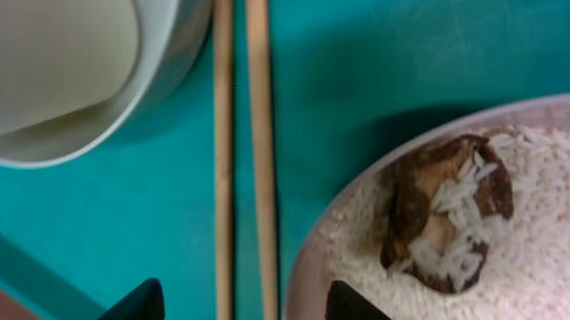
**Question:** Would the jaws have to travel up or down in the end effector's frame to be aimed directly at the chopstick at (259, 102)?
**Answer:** up

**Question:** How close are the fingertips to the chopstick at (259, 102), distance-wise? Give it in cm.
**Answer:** 6.8

